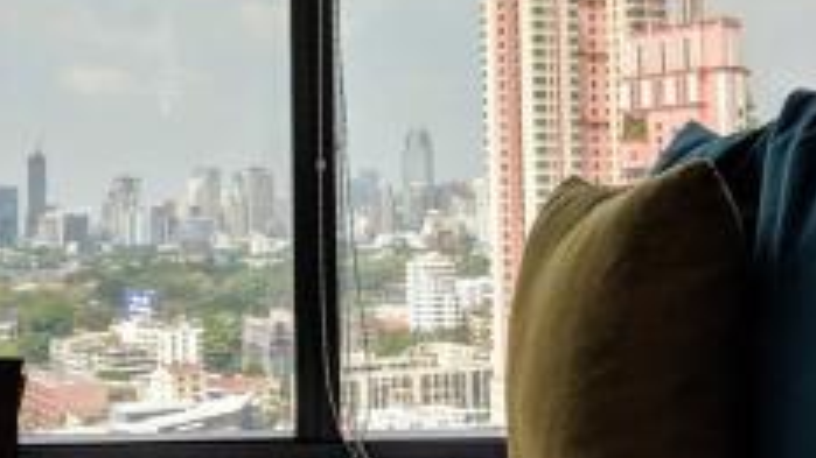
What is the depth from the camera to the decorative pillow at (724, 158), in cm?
116.4
